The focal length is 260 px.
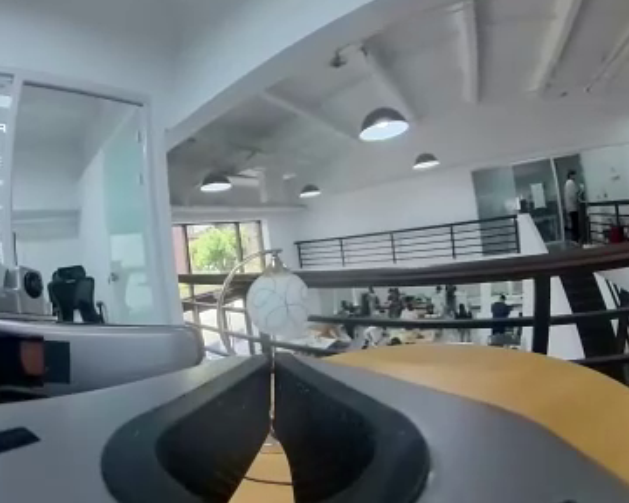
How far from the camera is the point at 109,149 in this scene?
1.796 metres

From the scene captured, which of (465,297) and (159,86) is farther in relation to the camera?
(465,297)

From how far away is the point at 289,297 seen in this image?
492 mm

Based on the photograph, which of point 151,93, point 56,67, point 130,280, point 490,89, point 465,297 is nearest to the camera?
point 56,67

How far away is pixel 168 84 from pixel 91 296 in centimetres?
238.8

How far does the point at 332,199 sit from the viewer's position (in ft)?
21.400

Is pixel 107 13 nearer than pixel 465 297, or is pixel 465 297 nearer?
pixel 107 13

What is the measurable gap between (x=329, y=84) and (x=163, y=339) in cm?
456.5

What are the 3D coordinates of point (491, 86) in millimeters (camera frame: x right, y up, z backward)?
(3579, 3083, -4217)

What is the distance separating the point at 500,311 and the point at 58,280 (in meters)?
7.433

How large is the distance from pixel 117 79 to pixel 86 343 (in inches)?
86.43

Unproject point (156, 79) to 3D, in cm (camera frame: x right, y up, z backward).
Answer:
(-121.9, 136.3, -159.5)

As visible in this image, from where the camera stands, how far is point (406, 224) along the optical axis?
6107 mm

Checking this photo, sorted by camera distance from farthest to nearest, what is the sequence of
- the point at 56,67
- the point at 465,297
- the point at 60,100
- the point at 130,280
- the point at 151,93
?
the point at 465,297
the point at 130,280
the point at 151,93
the point at 60,100
the point at 56,67

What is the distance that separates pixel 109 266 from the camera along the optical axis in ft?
6.885

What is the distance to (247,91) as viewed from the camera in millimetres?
1456

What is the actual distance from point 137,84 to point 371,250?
571.0cm

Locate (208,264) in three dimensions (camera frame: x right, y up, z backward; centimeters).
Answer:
(-222.9, -30.5, -531.3)

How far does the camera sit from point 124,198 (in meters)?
1.789

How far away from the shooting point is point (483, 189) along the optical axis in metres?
5.424

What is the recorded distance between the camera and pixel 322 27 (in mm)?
1035

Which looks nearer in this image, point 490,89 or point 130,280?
point 130,280

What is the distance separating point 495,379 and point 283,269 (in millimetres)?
618
